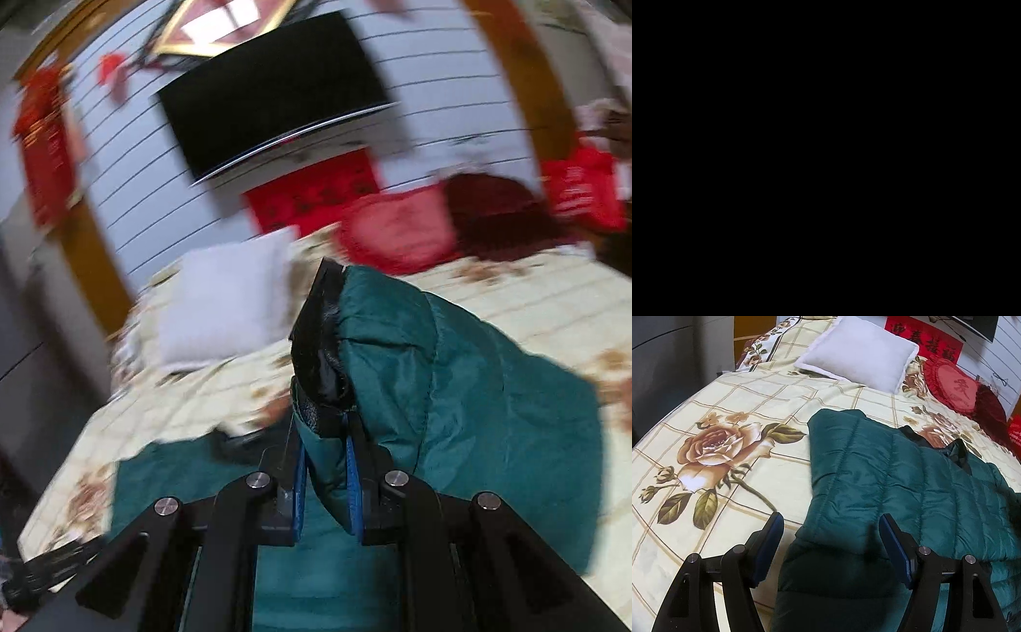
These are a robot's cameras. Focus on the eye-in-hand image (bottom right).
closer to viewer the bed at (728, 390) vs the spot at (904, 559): The spot at (904, 559).
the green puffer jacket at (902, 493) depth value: 15.9 cm.
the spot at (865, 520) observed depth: 14.5 cm.
